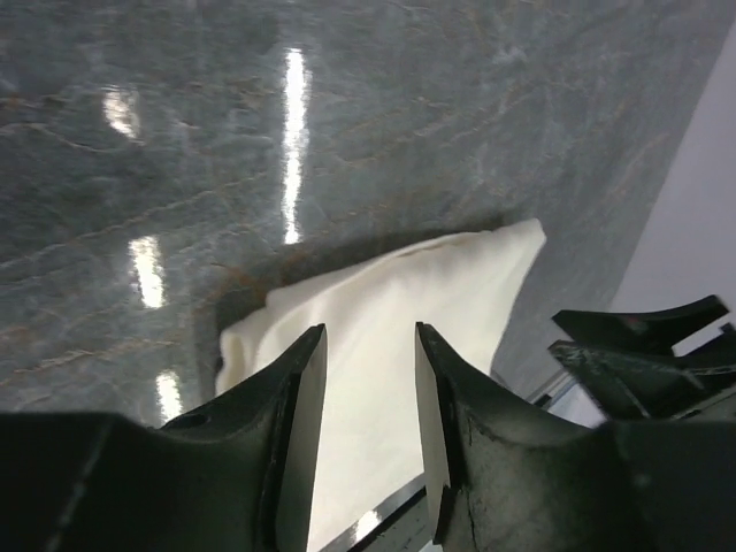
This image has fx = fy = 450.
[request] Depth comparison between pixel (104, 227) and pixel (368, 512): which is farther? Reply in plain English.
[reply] Seen from the camera, of pixel (104, 227) and pixel (368, 512) the further one is pixel (368, 512).
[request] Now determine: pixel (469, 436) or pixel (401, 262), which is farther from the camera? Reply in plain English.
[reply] Looking at pixel (469, 436) and pixel (401, 262), the one further back is pixel (401, 262).
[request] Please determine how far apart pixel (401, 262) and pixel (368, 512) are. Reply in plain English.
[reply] Between pixel (401, 262) and pixel (368, 512), the distance is 26.2 cm.
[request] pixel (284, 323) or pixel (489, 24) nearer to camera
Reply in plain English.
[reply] Checking pixel (284, 323) against pixel (489, 24), the one with less depth is pixel (284, 323).
